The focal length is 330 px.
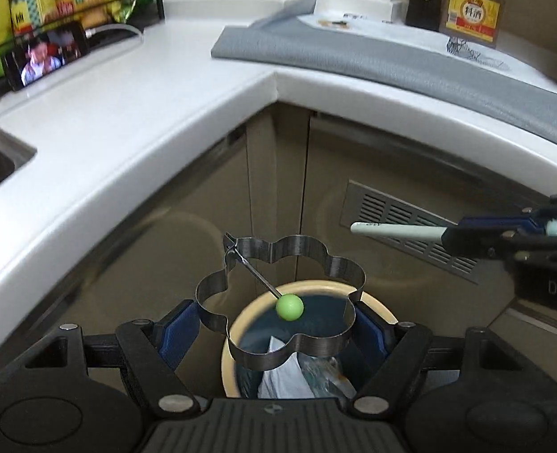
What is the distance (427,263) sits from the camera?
1.459 feet

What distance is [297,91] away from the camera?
1.170ft

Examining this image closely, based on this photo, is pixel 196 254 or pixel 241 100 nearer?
pixel 241 100

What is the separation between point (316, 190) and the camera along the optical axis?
471mm

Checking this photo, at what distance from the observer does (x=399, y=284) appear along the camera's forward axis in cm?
50.2

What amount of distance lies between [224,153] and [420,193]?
0.778 ft

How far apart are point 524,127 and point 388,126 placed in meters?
0.163

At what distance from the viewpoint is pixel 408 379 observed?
2.72 inches

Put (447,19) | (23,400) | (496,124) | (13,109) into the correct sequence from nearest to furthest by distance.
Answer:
(23,400) < (496,124) < (13,109) < (447,19)

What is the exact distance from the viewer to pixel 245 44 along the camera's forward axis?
0.365 metres

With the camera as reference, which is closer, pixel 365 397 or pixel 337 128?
pixel 365 397

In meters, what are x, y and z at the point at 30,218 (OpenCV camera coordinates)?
(-0.173, -0.005, 0.186)

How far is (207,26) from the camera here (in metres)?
0.556

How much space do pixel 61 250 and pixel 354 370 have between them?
1.908 ft

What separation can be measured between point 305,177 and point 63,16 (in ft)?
1.709

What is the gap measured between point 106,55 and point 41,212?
1.349ft

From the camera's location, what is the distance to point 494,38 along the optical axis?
0.543 metres

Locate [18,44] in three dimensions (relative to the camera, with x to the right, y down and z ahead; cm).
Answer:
(-42.9, -29.9, 36.1)

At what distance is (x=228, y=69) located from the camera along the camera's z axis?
358 millimetres

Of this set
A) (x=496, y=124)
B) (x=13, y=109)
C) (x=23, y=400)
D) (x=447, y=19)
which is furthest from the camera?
(x=447, y=19)

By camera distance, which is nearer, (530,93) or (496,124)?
(496,124)

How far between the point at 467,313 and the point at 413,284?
108 millimetres

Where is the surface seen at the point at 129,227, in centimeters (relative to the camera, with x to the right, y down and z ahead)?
(-12.5, 0.1, 26.0)
